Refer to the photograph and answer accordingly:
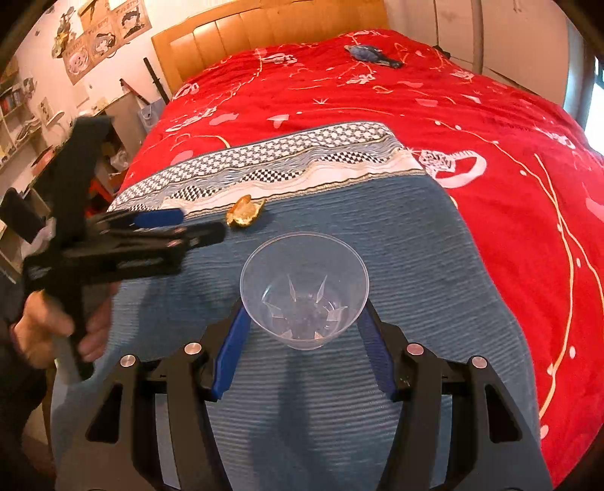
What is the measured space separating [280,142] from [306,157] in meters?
0.078

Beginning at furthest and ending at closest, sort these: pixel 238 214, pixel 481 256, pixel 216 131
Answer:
pixel 216 131
pixel 238 214
pixel 481 256

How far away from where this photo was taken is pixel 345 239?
222mm

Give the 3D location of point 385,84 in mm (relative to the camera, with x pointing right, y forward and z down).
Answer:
(241, 543, -472)

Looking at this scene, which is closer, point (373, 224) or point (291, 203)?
point (373, 224)

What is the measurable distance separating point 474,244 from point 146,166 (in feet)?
2.200

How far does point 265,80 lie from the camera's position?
791 millimetres

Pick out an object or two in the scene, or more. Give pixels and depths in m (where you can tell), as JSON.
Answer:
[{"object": "peel", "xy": [245, 216], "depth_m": 0.246}, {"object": "clear plastic cup", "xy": [304, 287]}]

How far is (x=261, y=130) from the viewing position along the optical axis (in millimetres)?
417

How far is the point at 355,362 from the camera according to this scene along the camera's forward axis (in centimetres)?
14.4

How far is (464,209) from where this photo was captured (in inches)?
8.68

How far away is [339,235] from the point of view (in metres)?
0.226

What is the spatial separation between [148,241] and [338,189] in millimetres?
215

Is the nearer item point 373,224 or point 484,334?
point 484,334

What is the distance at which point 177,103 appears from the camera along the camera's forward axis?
0.929 metres

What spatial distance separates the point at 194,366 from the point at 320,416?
10.3 cm

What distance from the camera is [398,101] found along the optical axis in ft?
1.429

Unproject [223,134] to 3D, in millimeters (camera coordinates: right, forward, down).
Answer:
(-176, 448, -239)
